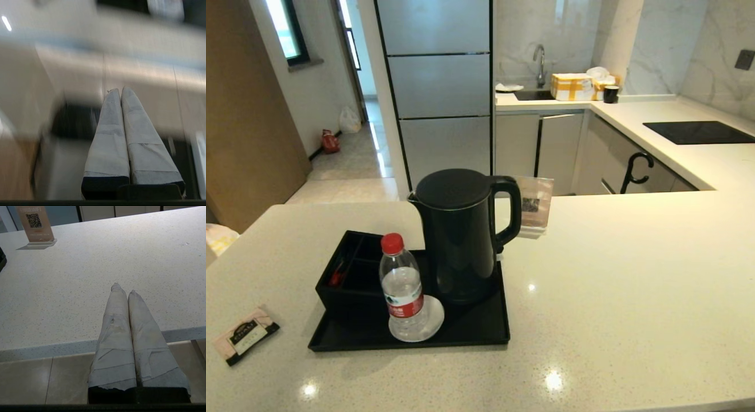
- lens-to-point at (x=53, y=325) distance (centimeters): 37
- range to the point at (x=28, y=229) (centimeters): 62
- depth of the point at (x=70, y=373) (centimeters): 125
